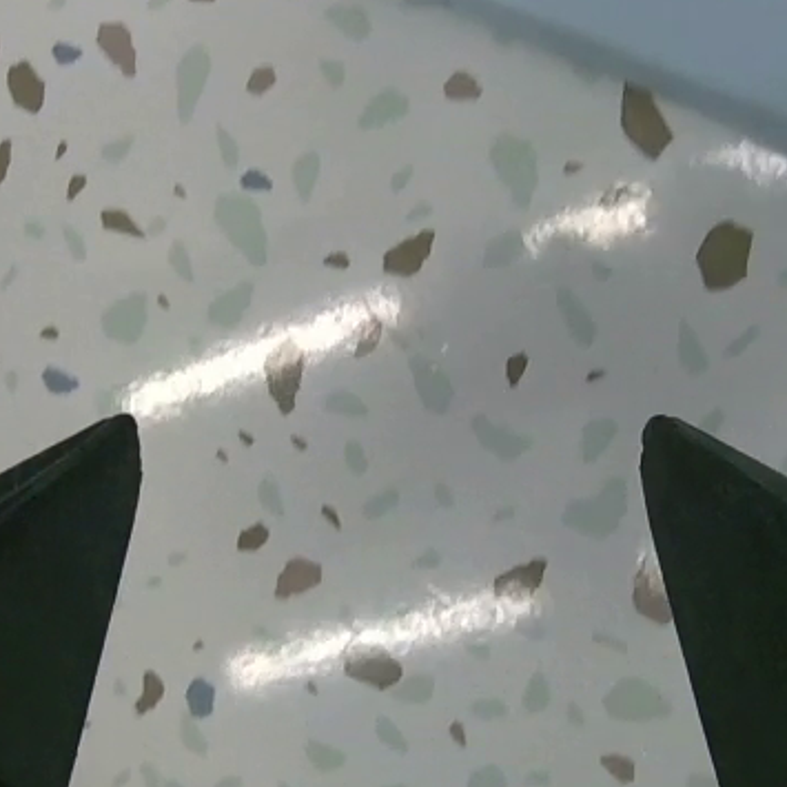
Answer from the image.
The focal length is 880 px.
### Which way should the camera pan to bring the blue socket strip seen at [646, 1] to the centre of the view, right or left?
Right

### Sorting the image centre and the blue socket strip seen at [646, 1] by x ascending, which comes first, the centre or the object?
The centre

